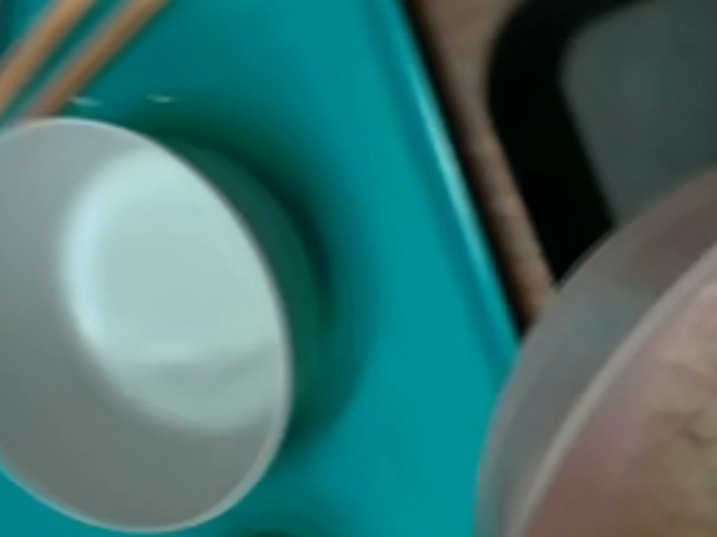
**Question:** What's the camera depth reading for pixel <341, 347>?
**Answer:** It's about 28.1 cm away.

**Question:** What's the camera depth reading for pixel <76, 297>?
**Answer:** It's about 30.7 cm away.

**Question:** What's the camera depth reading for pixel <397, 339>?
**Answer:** It's about 27.2 cm away.

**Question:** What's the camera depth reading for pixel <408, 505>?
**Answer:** It's about 28.6 cm away.

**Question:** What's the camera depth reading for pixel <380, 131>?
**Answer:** It's about 25.7 cm away.

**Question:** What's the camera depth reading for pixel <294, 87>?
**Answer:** It's about 26.5 cm away.

